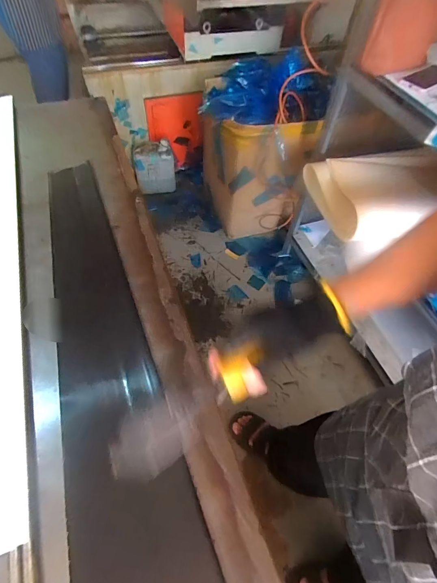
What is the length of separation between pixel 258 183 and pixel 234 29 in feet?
1.991

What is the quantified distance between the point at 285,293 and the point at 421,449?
1242 millimetres

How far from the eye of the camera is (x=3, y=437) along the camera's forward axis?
383mm

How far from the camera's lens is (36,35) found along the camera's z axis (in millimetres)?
1364

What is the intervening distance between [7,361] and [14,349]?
0.057 ft

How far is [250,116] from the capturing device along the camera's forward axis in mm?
1254

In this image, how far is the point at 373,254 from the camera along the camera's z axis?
36.47 inches

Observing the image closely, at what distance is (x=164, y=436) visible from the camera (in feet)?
1.178

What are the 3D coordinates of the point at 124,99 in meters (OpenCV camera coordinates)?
(-0.416, -0.845, 1.401)

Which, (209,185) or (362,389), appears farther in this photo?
(209,185)

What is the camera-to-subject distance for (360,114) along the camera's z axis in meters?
1.024

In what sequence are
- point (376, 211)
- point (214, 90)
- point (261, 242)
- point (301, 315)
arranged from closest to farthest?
1. point (376, 211)
2. point (214, 90)
3. point (301, 315)
4. point (261, 242)

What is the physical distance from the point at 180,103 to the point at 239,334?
3.540 feet

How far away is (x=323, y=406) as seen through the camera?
3.978ft

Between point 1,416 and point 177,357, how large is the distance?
0.229 m

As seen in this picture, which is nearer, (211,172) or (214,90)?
(214,90)

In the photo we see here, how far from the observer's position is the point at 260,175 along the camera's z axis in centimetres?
131.8

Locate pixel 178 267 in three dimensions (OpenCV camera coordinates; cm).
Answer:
(-18.5, -11.1, 148.3)

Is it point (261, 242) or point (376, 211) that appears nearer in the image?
point (376, 211)

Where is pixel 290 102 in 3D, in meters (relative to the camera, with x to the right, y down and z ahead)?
(0.261, -0.687, 1.158)

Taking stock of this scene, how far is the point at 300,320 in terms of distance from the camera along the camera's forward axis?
136.7 centimetres

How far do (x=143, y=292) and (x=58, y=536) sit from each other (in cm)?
30.0

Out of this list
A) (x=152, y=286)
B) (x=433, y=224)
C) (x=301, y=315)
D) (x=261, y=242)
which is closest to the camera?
(x=433, y=224)
